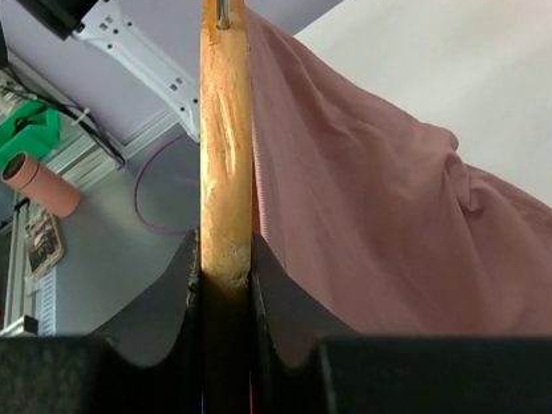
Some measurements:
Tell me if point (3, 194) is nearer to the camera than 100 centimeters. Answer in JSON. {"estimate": false}
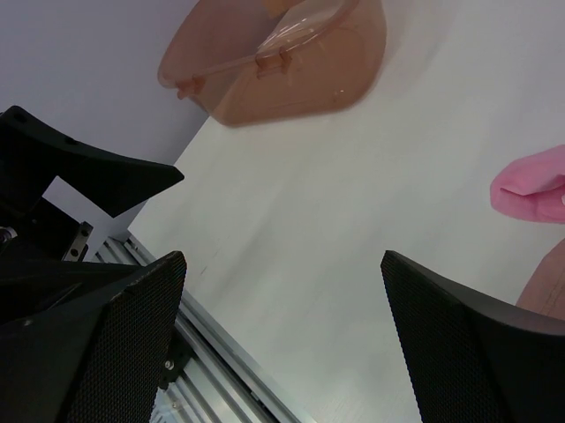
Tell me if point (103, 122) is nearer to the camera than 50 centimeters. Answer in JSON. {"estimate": false}
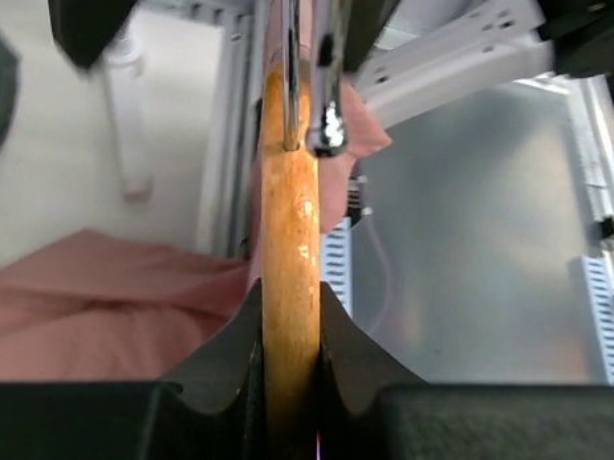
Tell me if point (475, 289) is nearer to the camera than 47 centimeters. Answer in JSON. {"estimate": false}
